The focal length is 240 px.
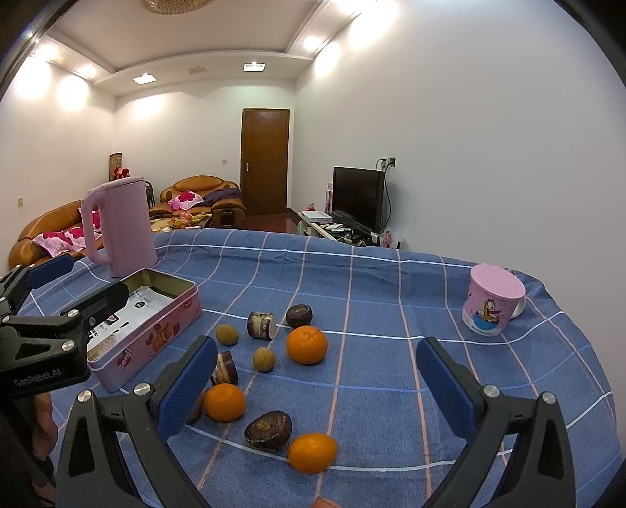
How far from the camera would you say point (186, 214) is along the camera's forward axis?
2023 mm

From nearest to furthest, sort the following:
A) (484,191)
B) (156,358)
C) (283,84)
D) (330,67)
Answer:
1. (156,358)
2. (484,191)
3. (330,67)
4. (283,84)

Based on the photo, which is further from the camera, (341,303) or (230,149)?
(230,149)

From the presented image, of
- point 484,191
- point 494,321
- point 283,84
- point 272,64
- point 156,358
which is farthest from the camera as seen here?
point 283,84

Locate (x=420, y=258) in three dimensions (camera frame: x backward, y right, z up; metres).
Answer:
(-0.426, 0.199, 0.021)

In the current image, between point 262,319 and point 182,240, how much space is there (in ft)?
1.204

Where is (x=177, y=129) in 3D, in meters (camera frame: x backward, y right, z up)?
(-3.206, -2.473, 2.494)

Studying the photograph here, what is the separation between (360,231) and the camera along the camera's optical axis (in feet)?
5.813

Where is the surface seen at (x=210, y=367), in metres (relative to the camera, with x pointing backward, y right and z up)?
(-0.092, -0.046, -0.043)

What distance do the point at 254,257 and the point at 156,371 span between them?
0.294m

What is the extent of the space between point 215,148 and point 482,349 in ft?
14.898

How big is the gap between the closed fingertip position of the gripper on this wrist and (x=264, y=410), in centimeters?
12.9

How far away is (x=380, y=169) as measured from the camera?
1684 millimetres

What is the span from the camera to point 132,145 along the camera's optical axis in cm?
295.6

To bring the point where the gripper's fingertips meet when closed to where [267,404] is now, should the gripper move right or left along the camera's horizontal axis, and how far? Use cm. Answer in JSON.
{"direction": "left", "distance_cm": 4.8}

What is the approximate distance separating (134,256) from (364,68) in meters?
2.337

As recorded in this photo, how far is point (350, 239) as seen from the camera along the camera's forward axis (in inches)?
67.05

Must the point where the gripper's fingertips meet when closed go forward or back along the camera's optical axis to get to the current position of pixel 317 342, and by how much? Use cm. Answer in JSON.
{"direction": "forward", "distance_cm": 12.6}

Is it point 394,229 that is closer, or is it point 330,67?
point 394,229

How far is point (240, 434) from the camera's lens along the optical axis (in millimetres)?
169

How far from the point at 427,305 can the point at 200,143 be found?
447.2 centimetres

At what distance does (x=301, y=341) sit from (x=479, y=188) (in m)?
1.146

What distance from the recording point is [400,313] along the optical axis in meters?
0.358

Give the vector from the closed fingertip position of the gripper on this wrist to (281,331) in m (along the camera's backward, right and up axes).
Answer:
(-0.184, -0.048, -0.047)

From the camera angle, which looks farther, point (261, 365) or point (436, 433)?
point (261, 365)

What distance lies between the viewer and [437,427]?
0.167 metres

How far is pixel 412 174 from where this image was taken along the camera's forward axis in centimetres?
138.7
